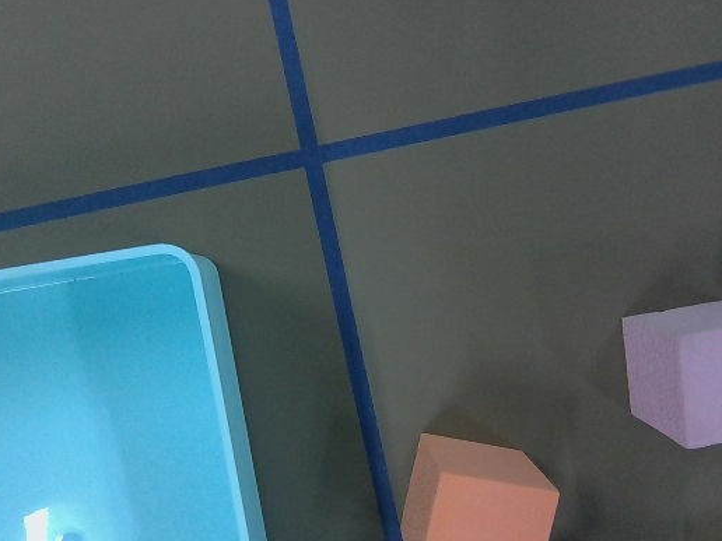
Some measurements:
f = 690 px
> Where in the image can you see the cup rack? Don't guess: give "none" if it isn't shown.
none
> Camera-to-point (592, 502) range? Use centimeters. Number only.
37.4
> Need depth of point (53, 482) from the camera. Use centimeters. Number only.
37.3
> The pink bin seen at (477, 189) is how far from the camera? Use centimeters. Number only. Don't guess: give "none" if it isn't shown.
none
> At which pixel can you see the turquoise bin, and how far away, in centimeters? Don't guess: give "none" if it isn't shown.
(49, 438), 37.2 cm
